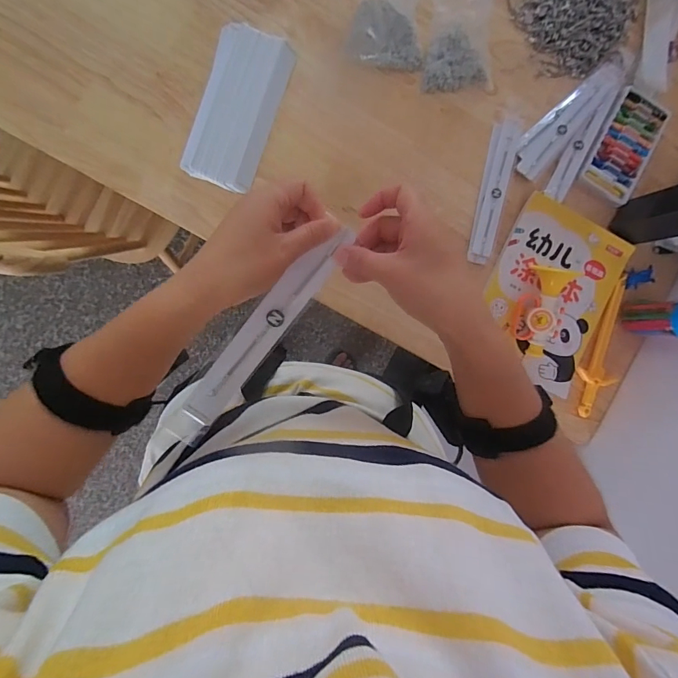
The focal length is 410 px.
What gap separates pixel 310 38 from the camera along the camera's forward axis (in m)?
0.55

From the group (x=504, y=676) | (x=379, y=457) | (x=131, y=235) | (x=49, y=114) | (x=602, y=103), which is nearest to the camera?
(x=504, y=676)

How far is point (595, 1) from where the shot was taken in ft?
1.90

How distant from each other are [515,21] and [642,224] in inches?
13.89

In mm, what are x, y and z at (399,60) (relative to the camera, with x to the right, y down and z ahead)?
(85, -394, 558)

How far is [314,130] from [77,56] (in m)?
0.31

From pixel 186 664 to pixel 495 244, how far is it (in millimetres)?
590

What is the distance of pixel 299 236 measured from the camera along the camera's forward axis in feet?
0.98

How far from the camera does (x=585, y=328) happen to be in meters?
0.62

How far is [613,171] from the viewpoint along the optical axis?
1.983ft

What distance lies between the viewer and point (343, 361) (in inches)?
49.76

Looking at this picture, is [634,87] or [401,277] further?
[634,87]

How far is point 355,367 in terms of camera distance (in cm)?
128.1

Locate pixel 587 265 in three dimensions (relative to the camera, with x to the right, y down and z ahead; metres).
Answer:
(0.374, -0.113, 0.612)

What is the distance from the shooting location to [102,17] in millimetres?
508

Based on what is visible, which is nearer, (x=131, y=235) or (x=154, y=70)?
(x=154, y=70)

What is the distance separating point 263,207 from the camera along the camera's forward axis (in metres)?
0.28

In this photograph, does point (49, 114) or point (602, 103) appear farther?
point (602, 103)

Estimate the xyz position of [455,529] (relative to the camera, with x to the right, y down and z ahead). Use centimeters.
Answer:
(6.1, 9.9, 22.0)

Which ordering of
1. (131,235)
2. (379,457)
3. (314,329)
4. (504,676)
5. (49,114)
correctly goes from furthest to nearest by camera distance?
(314,329), (131,235), (49,114), (379,457), (504,676)

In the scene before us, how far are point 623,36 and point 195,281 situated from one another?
0.75 metres

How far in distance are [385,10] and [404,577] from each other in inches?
25.91

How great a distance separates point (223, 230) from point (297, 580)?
0.694ft
